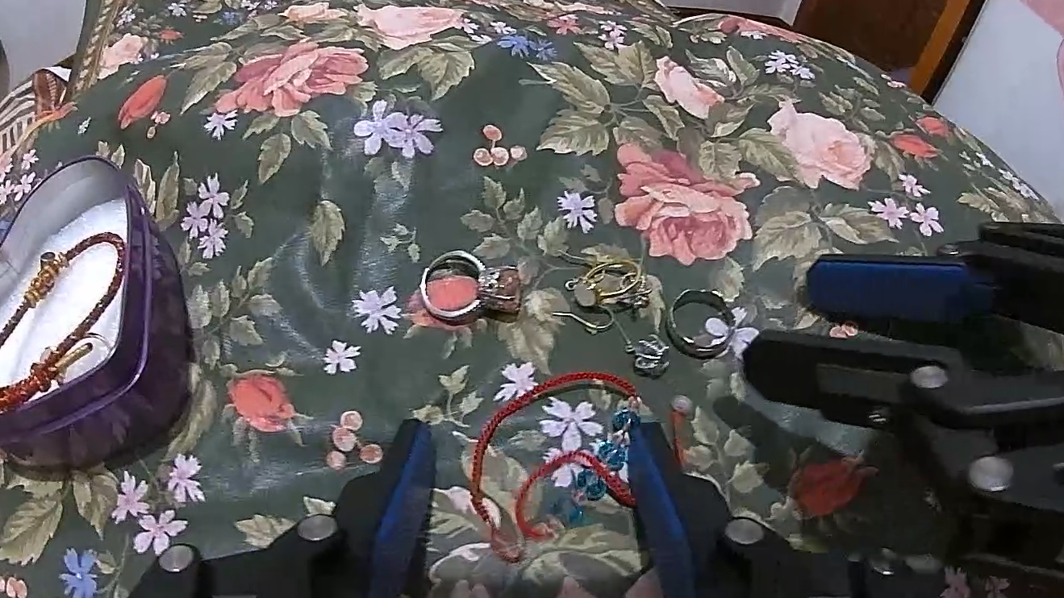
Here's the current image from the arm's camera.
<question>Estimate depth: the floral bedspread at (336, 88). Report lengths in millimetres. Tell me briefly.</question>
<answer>I'd say 156 mm.</answer>
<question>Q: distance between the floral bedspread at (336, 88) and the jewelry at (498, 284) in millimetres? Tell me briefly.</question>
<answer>roughly 95 mm</answer>
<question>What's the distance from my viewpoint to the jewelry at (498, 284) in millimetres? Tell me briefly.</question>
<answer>Depth: 148 mm.</answer>
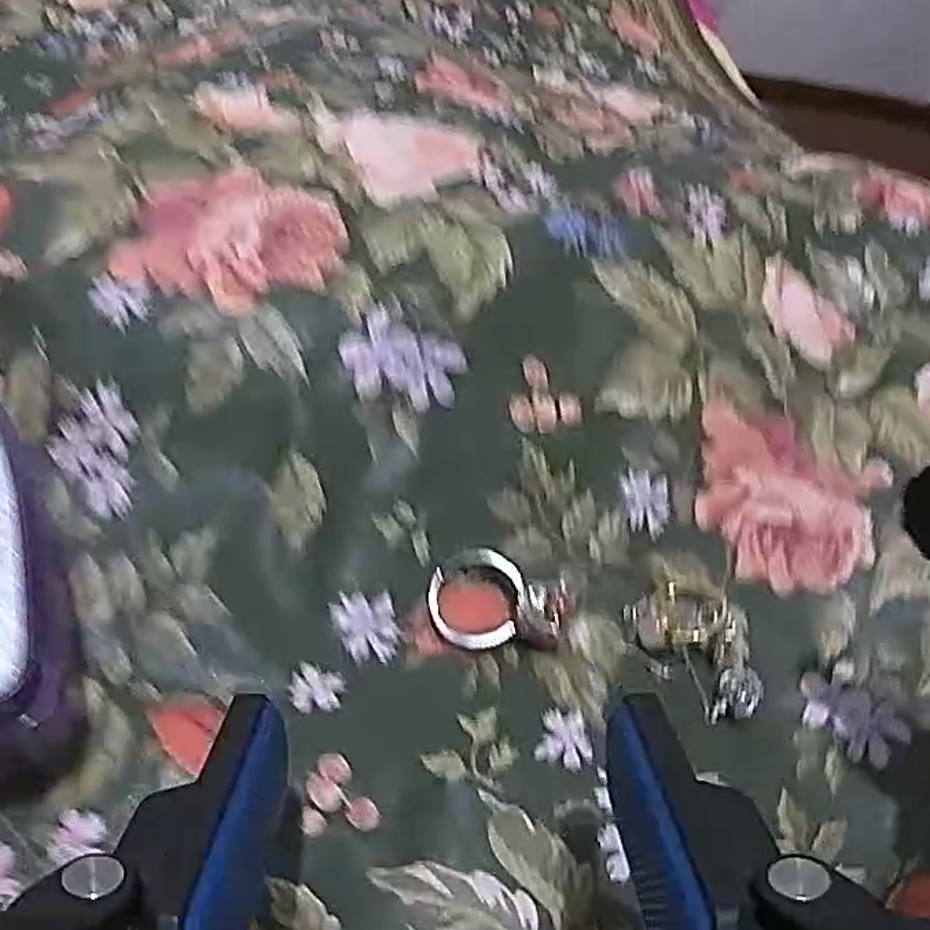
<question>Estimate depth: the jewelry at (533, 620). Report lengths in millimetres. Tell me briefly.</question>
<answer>I'd say 181 mm.</answer>
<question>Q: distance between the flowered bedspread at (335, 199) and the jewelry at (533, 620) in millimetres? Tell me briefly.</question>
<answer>roughly 126 mm</answer>
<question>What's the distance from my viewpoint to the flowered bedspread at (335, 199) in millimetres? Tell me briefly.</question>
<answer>Depth: 221 mm.</answer>
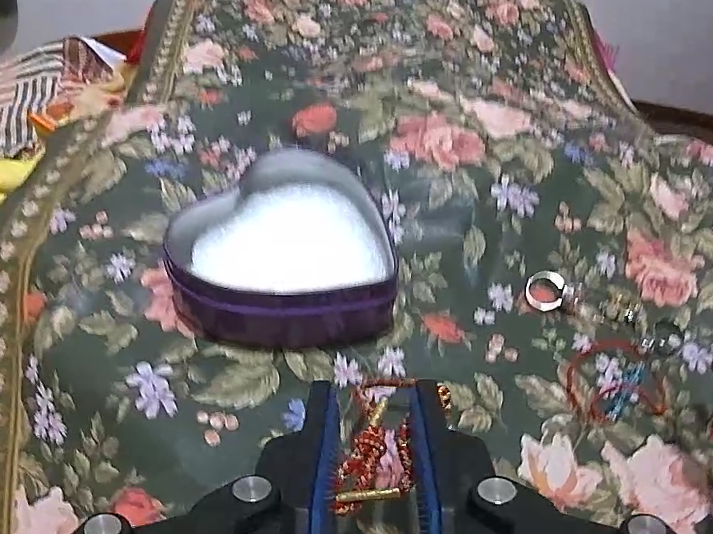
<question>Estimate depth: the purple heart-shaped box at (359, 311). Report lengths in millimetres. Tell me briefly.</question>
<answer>I'd say 194 mm.</answer>
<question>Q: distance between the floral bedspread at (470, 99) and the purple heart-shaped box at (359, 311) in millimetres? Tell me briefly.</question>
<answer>roughly 224 mm</answer>
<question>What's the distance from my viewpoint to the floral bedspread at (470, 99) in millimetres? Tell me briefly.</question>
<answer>Depth: 346 mm.</answer>
